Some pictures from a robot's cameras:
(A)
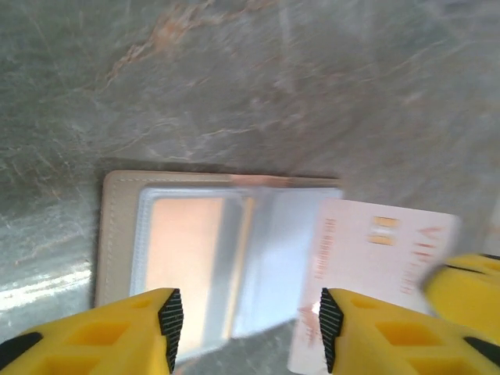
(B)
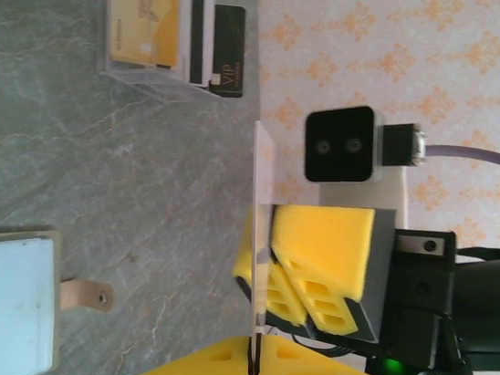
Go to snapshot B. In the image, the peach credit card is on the left.
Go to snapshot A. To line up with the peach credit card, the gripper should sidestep right.
